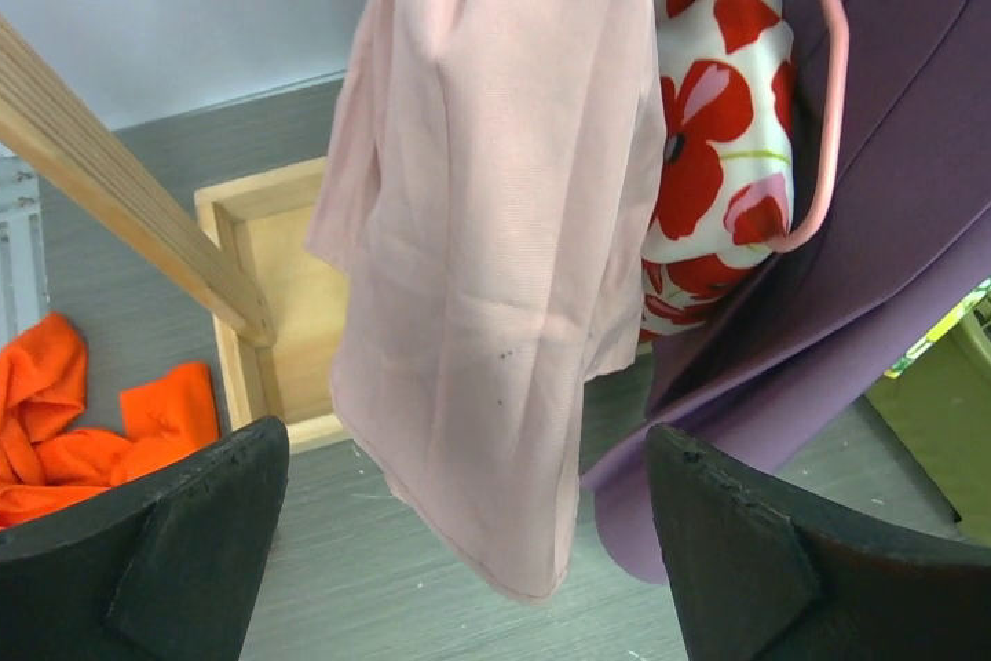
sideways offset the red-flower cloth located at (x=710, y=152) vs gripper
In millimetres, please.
81 mm to the right

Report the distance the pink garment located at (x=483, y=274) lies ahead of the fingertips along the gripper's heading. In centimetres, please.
approximately 1.1 cm

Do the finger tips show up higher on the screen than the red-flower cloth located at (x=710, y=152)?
no

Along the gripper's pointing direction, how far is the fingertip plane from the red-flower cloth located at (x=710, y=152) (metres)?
approximately 0.091 m

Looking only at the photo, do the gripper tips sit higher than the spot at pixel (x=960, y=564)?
yes

